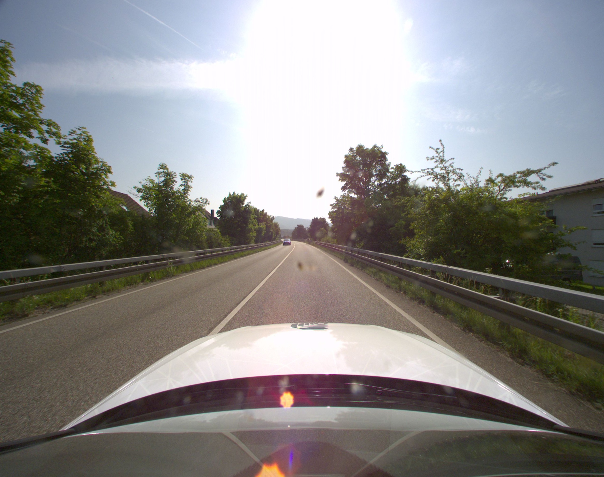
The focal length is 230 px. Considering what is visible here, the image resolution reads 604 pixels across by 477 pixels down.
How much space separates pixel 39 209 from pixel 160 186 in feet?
17.4

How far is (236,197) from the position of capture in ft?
94.5

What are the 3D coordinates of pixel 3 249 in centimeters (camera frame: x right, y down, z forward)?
(-768, 31, 573)

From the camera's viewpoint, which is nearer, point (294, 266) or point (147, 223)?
point (147, 223)

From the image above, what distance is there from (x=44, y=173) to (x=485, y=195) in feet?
42.3

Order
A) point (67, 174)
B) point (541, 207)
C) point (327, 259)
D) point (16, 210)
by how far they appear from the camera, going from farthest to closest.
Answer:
1. point (327, 259)
2. point (67, 174)
3. point (541, 207)
4. point (16, 210)

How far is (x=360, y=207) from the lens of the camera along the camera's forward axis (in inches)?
784

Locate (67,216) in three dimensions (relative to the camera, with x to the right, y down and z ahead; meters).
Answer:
(-8.50, -0.71, 8.04)

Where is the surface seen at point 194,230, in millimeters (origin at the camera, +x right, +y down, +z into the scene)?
(-7543, -434, 15210)

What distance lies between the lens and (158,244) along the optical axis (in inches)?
450

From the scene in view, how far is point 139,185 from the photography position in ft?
46.5

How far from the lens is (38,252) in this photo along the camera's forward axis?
6598 millimetres

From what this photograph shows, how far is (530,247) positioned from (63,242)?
13308 millimetres

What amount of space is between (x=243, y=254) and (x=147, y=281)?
12.6 metres

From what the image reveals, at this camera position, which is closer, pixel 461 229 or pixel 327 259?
pixel 461 229

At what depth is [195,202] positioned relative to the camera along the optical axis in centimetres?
1342

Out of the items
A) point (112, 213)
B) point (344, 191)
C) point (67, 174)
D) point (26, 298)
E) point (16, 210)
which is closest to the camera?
point (26, 298)

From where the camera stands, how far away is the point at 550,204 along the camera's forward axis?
6.14m

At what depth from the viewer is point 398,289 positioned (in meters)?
6.51

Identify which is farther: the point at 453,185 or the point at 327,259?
the point at 327,259

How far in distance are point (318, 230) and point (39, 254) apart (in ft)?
196

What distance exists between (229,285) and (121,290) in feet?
10.6

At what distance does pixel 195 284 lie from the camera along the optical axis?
8.42 m
